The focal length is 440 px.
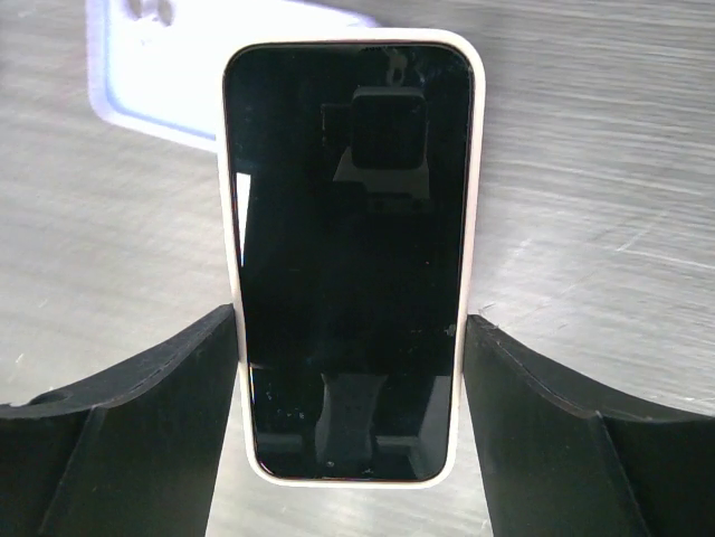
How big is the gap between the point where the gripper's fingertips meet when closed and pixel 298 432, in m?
0.04

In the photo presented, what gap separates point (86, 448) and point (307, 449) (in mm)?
101

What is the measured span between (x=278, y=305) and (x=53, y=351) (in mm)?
277

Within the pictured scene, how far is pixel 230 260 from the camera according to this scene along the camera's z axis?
136mm

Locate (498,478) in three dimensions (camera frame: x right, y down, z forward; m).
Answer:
(0.034, 0.052, 0.107)

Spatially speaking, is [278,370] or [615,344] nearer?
[278,370]

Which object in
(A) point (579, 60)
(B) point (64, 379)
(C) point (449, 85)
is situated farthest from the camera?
(B) point (64, 379)

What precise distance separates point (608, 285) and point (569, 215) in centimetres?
4.2

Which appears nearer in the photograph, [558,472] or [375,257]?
[558,472]

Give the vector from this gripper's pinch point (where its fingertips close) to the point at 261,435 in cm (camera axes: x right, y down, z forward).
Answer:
(-3.1, 4.1, 0.4)

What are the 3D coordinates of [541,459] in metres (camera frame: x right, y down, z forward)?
(0.035, 0.036, 0.082)

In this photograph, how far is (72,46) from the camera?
238 mm

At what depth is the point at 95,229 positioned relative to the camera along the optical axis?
0.28m

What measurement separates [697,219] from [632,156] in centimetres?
4.3

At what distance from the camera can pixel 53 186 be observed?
10.70 inches

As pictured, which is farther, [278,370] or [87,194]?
[87,194]

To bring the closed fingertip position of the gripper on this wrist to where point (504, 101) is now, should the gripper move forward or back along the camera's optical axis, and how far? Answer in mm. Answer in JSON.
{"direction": "forward", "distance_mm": 52}

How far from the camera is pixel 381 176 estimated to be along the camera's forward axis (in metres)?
0.13

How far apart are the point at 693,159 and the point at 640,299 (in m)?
0.07

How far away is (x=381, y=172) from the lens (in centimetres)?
12.6

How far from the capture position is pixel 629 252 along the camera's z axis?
8.32 inches

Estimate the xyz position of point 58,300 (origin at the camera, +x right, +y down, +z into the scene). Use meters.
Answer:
(-0.210, 0.023, 0.303)

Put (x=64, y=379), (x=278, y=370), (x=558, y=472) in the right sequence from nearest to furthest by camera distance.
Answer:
(x=558, y=472), (x=278, y=370), (x=64, y=379)

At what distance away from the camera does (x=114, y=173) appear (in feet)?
0.85

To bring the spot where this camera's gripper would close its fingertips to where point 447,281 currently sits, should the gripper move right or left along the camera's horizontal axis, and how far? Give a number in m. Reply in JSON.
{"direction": "right", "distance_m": 0.030}

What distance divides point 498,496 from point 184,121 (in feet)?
0.75

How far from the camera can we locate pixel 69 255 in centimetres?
28.8
